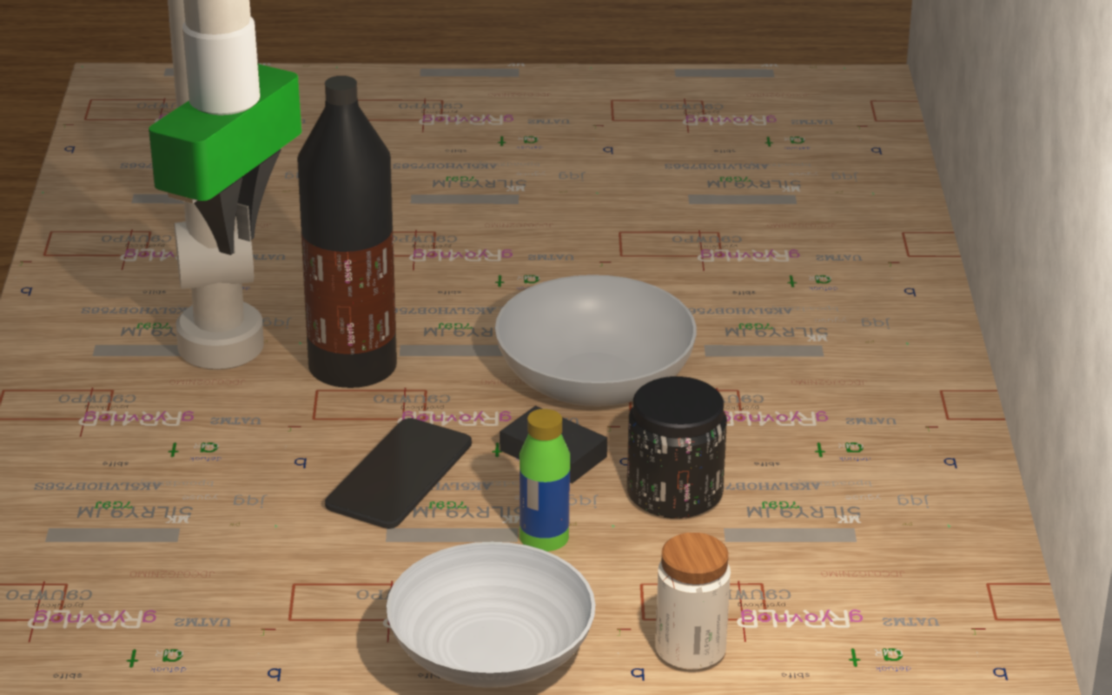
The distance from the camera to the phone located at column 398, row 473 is 2.41 m.
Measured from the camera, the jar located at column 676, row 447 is 2.31 m away.
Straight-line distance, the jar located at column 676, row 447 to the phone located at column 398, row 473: 0.27 m.
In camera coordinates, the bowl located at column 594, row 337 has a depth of 2.60 m.
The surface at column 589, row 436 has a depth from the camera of 2.43 m.
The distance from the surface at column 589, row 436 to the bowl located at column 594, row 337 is 0.20 m.
